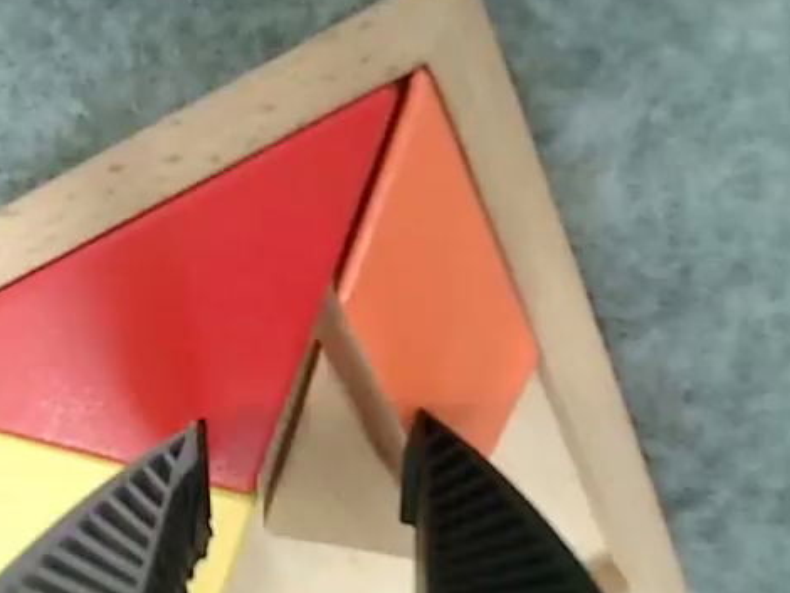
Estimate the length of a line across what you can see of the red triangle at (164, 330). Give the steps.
True size ~ 4.9 cm
Edges: (112, 232), (248, 489)
Size in the image = sqrt((248 - 112)**2 + (489 - 232)**2) = 291 px
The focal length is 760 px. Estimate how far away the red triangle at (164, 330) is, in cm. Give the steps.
Distance from the camera = focal length * true size / size in the image = 760 * 4.9 / 291 = 12.8 cm
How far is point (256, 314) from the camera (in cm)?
11.9
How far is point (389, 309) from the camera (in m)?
0.12
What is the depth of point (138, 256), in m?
0.12
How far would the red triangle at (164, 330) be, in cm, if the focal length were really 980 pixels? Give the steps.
Distance from the camera = focal length * true size / size in the image = 980 * 4.9 / 291 = 16.5 cm
